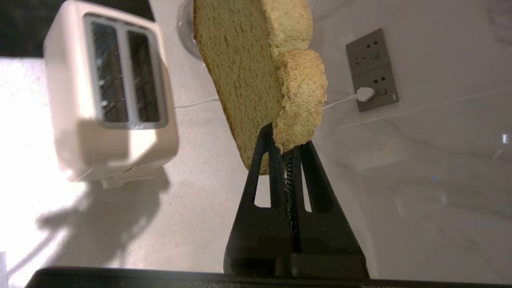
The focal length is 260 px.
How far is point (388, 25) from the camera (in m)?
0.555
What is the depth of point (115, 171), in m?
0.338
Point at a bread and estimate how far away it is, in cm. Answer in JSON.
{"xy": [253, 33], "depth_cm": 11.2}
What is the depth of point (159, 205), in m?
0.501
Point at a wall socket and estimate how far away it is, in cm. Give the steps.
Pixel: (367, 49)
Opposite edges: (363, 36), (379, 106)
Span in the image = sqrt((379 - 363)^2 + (106 - 36)^2) = 72 px
Physical span: about 16.8 cm
Depth = focal length * physical span / span in the image = 260 * 16.8 / 72 = 60.7 cm
